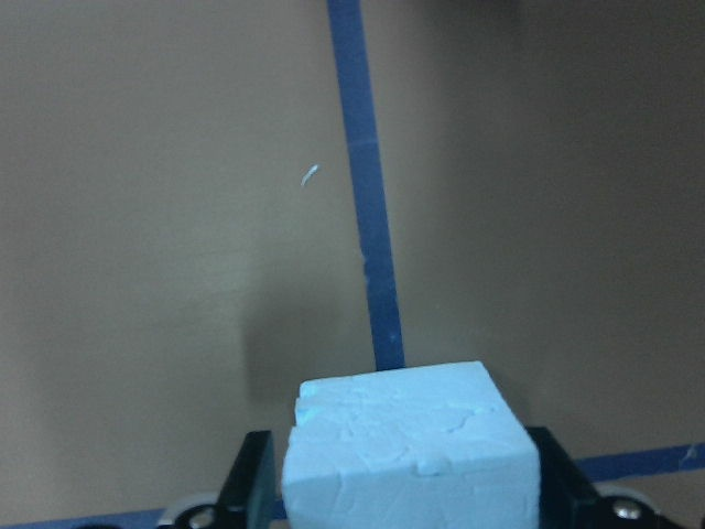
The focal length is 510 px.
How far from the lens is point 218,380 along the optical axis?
176mm

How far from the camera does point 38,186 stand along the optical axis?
164mm

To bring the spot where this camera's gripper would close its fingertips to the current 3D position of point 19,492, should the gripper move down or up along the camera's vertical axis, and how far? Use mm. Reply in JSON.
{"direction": "down", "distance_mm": 24}

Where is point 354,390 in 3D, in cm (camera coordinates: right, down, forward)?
(0.0, 3.9, 16.2)

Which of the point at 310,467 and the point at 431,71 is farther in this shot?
the point at 431,71

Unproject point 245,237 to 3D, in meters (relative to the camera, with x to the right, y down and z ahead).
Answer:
(-0.036, -0.010, 0.168)

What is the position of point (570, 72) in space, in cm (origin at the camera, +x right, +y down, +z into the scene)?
(6.7, -6.1, 15.9)

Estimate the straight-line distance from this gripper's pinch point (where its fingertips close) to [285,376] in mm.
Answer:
44

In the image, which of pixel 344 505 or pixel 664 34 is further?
pixel 664 34

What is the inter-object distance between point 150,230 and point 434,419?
0.11m

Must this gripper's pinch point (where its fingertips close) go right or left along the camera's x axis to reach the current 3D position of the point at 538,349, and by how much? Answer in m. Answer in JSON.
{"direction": "right", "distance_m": 0.050}

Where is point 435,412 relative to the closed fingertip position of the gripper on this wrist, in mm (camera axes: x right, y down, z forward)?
(11, -16, -14)

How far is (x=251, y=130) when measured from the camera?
162 mm

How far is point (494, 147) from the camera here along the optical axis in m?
0.16

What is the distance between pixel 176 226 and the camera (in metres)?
0.17

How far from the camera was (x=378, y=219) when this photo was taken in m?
0.17

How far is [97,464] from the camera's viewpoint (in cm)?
18.1

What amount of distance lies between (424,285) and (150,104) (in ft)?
0.34

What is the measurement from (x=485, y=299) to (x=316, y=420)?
6.9 cm

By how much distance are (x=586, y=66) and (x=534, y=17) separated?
22 mm

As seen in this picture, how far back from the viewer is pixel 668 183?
16.5 centimetres

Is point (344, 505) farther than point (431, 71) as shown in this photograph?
No

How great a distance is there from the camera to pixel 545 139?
0.534ft

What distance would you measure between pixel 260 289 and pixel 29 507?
11.9cm

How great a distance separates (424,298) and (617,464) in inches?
3.68
